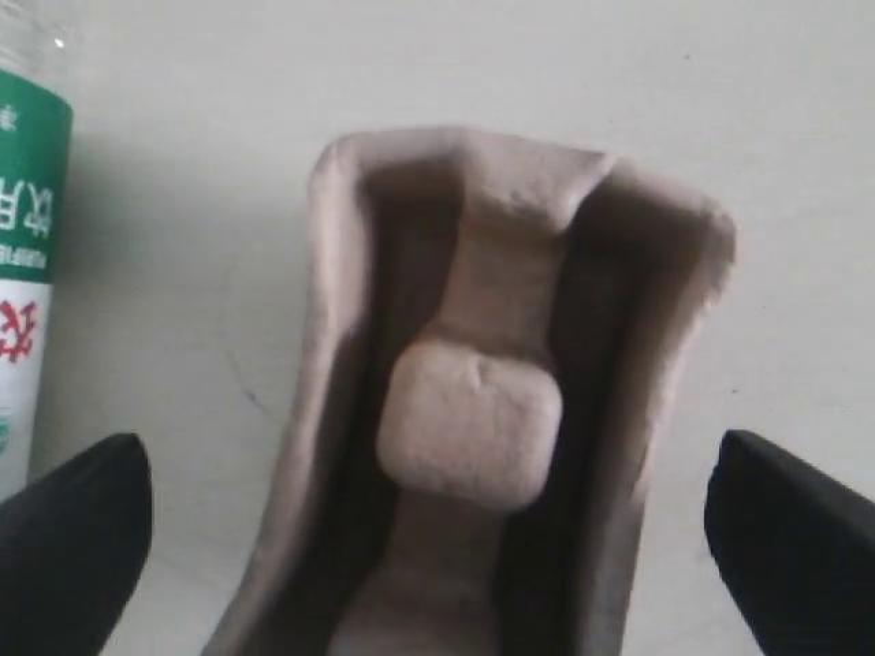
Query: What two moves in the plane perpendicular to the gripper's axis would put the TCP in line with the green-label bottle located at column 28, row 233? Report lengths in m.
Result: 0.076 m left, 0.039 m up.
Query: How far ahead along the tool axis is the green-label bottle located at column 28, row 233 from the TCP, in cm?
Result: 2.3 cm.
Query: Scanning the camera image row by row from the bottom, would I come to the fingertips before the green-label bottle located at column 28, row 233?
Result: Yes.
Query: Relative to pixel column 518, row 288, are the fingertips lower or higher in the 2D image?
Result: Lower.
